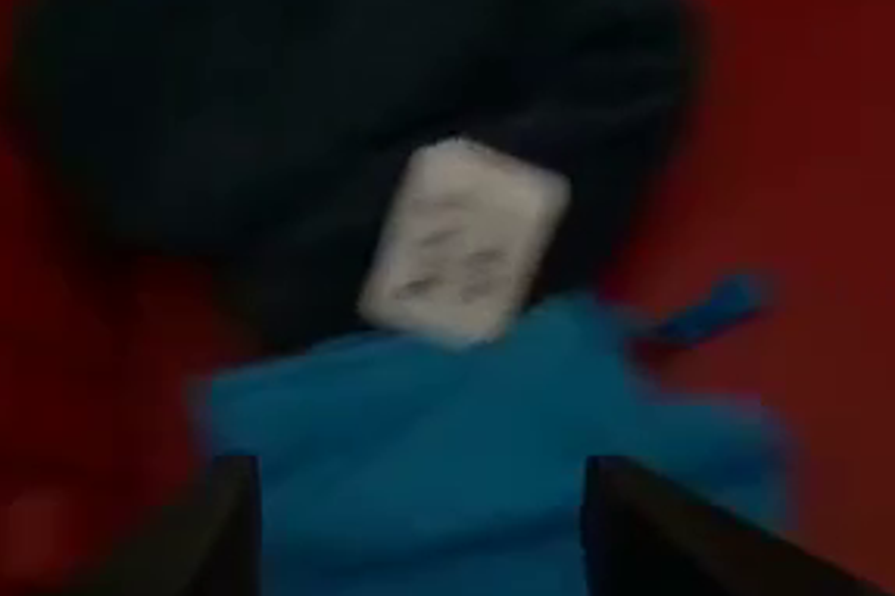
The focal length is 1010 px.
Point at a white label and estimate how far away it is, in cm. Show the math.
Position in the image: (463, 241)
Edge pixels: (426, 339), (500, 154)
Size in the image = √((500 − 426)² + (339 − 154)²) = 199 px
Real size ≈ 5.5 cm
Depth = focal length × real size ÷ size in the image = 1010 × 5.5 ÷ 199 = 27.9 cm
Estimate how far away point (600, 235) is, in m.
0.28
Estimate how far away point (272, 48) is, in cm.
30.3
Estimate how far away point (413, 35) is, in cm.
28.8
